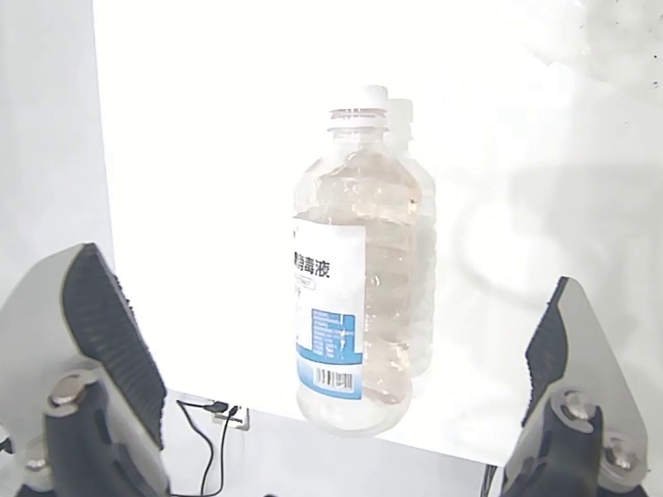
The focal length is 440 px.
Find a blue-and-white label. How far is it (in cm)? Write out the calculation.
Location: (327, 254)
Edge pixels: (329, 224), (329, 396)
Apparent span = 396 − 224 = 172 px
Physical span ≈ 8.8 cm
Depth = focal length × physical span ÷ apparent span = 440 × 8.8 ÷ 172 = 22.5 cm
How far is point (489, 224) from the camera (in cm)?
24.3
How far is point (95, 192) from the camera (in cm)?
111.1
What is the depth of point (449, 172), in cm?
24.4
